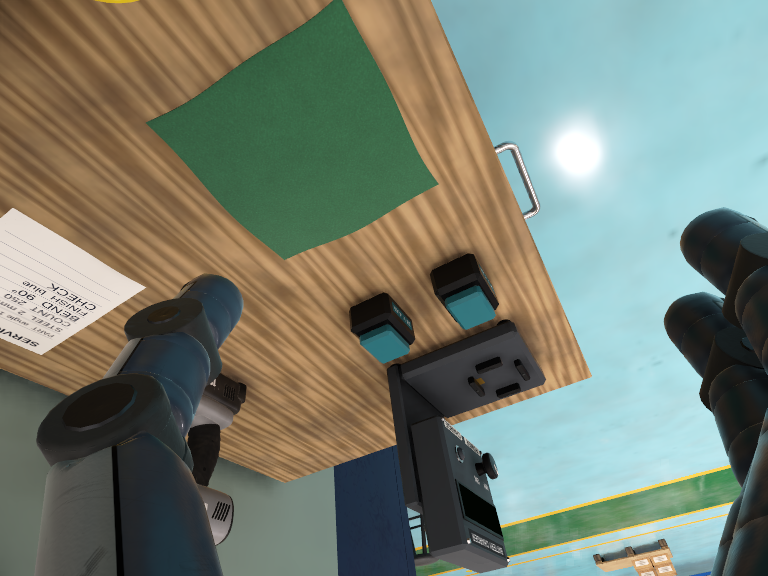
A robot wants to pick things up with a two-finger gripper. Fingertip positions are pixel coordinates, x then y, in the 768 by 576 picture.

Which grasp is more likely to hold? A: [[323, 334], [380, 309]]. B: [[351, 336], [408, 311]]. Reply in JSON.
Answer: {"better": "B", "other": "slips"}

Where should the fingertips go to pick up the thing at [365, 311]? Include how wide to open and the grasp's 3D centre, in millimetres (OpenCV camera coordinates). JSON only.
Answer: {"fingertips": [[346, 328], [414, 323]], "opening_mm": 90, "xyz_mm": [-4, 50, 600]}

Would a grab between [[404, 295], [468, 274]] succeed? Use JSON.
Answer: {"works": false, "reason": "finger_hits_object"}

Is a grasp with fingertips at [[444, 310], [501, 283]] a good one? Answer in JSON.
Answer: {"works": true}

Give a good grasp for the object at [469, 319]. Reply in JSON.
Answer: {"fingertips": [[435, 305], [496, 279]]}

